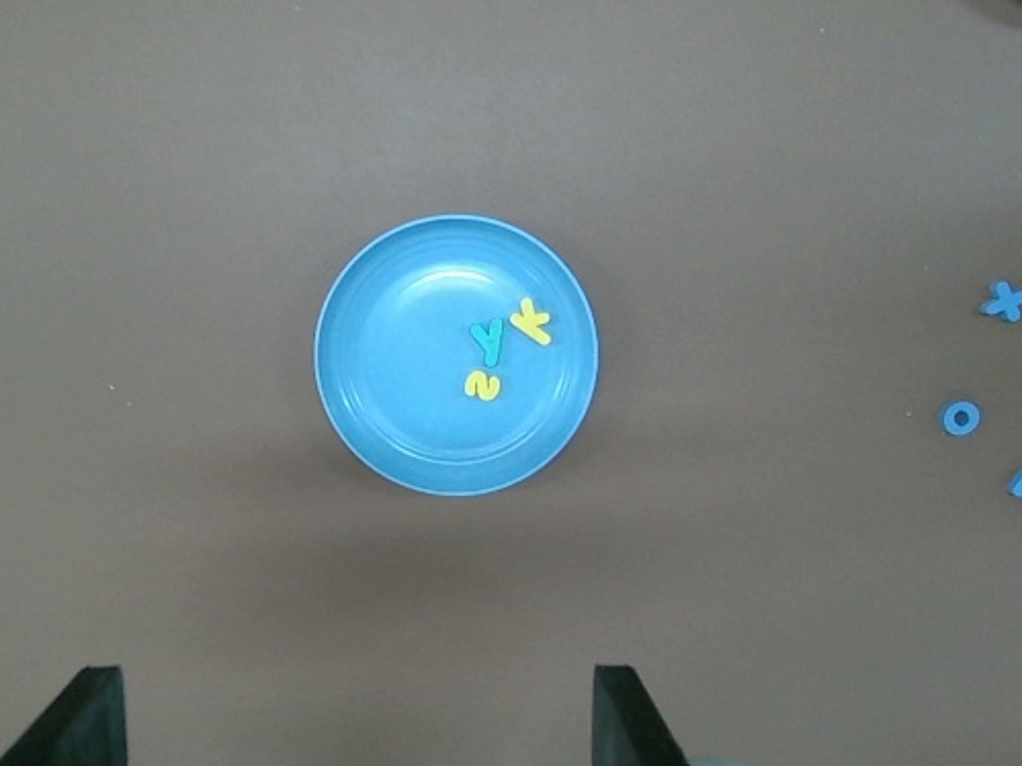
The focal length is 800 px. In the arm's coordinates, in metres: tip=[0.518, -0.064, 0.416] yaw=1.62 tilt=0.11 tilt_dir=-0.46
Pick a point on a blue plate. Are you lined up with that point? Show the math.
Blue plate: at (453, 386)
Spot straight below the gripper: (429, 362)
Error right in the image ≈ 0.017 m
Error up in the image ≈ -0.017 m
Image right, in the arm's axes = (cos(yaw), sin(yaw)) = (cos(1.62), sin(1.62)) = (-0.049, 0.999)
Image up, in the arm's axes = (-sin(yaw), cos(yaw)) = (-0.999, -0.049)
Move = error right × image right + error up × image up = 0.017 × (-0.049, 0.999) + (-0.017) × (-0.999, -0.049) = (0.016, 0.018) m
Target = tip + move = (0.518, -0.064) + (0.016, 0.018) = (0.534, -0.046) m
Distance to move = √(0.016² + 0.018²) = 0.024 m
Lined up (within 0.02 m)? 0.024 ≥ 0.02, so no
